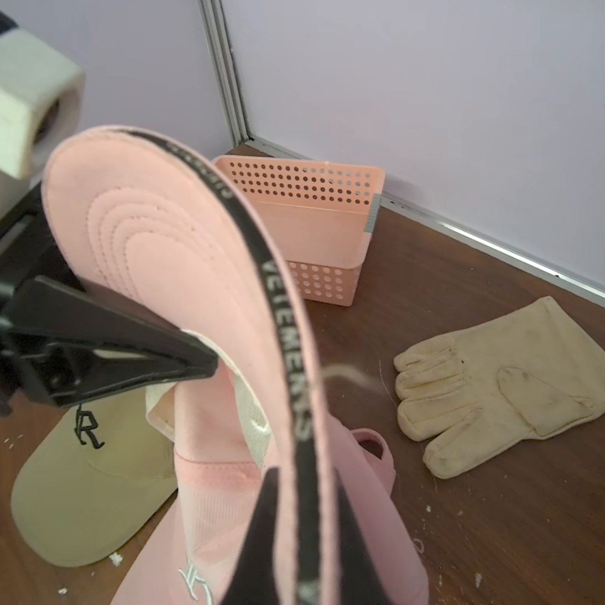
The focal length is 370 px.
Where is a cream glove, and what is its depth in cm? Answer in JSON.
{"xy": [500, 382], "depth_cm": 41.0}
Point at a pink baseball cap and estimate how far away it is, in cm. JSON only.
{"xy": [283, 525], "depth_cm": 5.5}
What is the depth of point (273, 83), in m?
0.698
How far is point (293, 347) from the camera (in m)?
0.060
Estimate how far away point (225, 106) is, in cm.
77.0
